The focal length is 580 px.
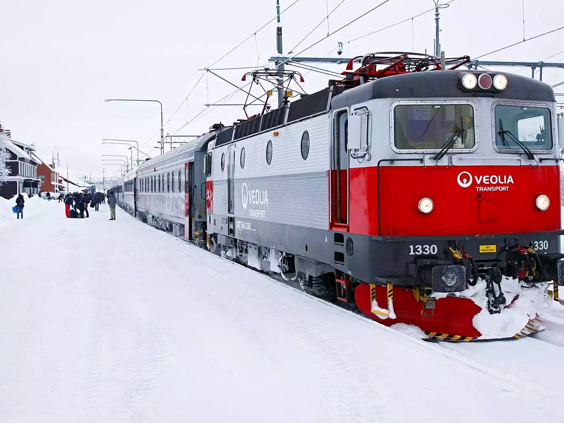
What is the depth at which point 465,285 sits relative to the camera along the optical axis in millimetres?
6348

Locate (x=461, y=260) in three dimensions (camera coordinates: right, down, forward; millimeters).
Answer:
(2069, 561, 6574)

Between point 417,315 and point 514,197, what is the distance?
1858mm

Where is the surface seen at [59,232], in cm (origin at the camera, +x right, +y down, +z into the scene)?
(-893, 83, 2340)

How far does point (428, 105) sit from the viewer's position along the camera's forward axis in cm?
691

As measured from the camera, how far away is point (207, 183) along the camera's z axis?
16.2 meters

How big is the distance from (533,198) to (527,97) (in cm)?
127

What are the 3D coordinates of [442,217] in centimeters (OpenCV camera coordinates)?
(191, 7, 681)

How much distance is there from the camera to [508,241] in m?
6.88

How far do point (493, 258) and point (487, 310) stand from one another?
2.05ft

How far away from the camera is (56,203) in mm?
68522

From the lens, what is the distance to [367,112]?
22.9ft

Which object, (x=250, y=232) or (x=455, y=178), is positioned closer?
(x=455, y=178)

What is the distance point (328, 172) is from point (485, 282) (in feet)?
8.47

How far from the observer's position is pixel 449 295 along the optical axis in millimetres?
6663

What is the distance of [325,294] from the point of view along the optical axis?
9321 mm

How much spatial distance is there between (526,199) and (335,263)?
8.60 ft

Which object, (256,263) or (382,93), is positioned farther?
(256,263)

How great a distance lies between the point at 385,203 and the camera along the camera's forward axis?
679cm

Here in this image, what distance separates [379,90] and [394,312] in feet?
8.82

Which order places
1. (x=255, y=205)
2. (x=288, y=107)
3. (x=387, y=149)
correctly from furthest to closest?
(x=255, y=205), (x=288, y=107), (x=387, y=149)

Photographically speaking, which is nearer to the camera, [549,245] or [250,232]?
[549,245]

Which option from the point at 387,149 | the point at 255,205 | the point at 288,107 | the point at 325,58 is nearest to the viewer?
the point at 387,149
